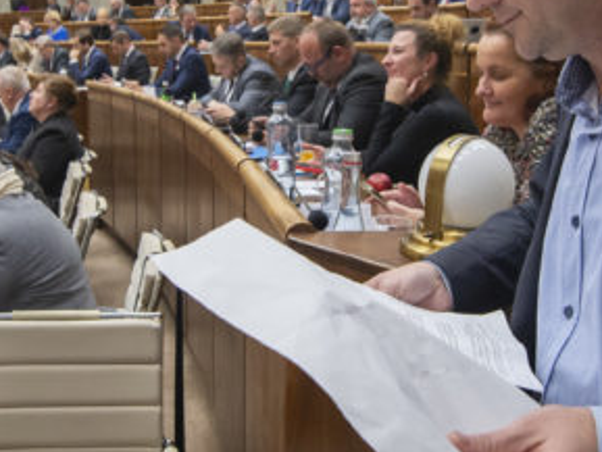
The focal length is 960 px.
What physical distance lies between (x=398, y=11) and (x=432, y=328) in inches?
374

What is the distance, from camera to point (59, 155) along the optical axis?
6291 mm

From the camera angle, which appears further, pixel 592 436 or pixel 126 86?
pixel 126 86

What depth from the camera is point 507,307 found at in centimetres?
157

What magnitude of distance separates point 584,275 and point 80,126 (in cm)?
1022

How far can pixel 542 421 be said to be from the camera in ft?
2.87

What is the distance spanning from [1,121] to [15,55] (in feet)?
10.1

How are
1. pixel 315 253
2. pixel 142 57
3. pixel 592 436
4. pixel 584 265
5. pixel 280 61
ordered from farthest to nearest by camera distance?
pixel 142 57 > pixel 280 61 > pixel 315 253 > pixel 584 265 > pixel 592 436

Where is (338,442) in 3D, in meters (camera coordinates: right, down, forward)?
(0.08, 0.48, 2.16)

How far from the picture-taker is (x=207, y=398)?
465 cm

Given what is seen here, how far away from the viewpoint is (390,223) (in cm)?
284

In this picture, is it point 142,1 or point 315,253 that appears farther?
point 142,1

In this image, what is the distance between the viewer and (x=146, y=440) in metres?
2.52

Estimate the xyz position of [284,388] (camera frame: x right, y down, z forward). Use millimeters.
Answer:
(-43, 383, 2303)

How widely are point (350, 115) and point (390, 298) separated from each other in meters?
3.67

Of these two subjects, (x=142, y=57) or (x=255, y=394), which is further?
(x=142, y=57)

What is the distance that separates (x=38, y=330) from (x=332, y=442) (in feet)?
2.70

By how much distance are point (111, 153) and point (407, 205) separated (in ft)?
20.3

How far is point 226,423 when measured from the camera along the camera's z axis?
3784 millimetres

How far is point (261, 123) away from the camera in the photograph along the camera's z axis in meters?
6.41

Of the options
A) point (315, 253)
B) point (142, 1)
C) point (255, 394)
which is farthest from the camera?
point (142, 1)

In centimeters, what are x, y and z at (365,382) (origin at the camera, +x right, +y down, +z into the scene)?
(6, 15, 94)

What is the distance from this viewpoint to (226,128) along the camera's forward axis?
6564mm
